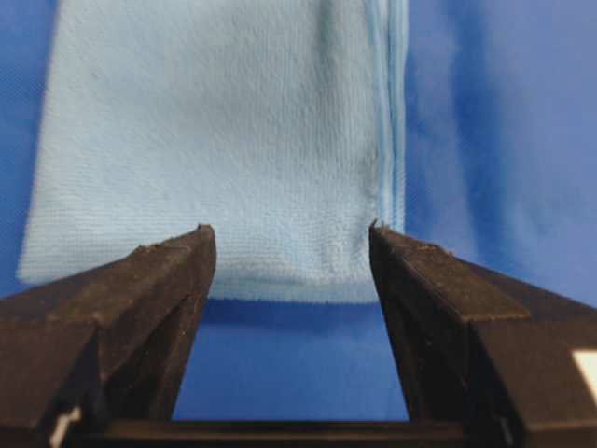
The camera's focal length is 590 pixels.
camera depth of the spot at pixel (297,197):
213mm
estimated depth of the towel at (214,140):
224mm
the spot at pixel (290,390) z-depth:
204mm
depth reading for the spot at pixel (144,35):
238mm
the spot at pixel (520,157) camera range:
223mm
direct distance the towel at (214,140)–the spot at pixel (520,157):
115mm
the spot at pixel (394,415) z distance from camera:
202mm
